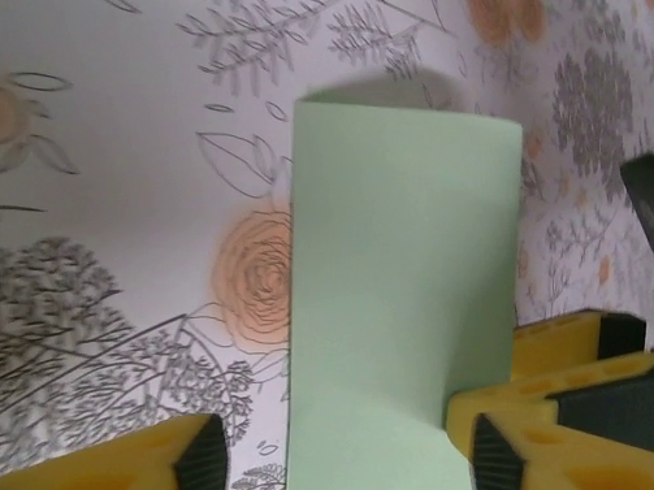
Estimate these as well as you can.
### Need depth of the paper at (401, 276) from the camera. (in inches) Return JSON.
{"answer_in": 6.6}

### In this picture, how far from the camera is pixel (377, 112), in inches? Return JSON.
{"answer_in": 6.6}

### Which has the larger distance to the camera, pixel (353, 57) or pixel (13, 229)? Return JSON.
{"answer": "pixel (353, 57)"}

### Pixel (641, 191) — depth, in inches? Return JSON.
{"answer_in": 7.1}

